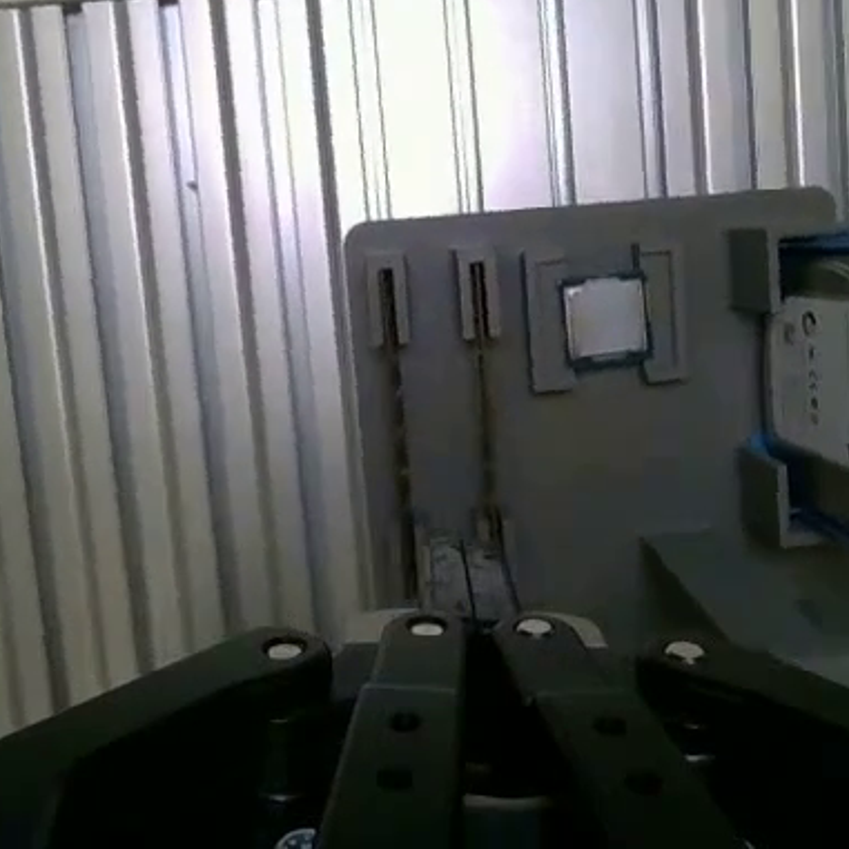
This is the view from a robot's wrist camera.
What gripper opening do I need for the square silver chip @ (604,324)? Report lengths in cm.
About 3.3 centimeters
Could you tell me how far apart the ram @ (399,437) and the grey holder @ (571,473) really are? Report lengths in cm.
About 7.5 centimeters
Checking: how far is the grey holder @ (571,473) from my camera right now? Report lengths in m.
About 0.374 meters
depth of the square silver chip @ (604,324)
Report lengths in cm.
About 35.8 centimeters
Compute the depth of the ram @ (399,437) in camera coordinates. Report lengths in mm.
About 371 millimeters
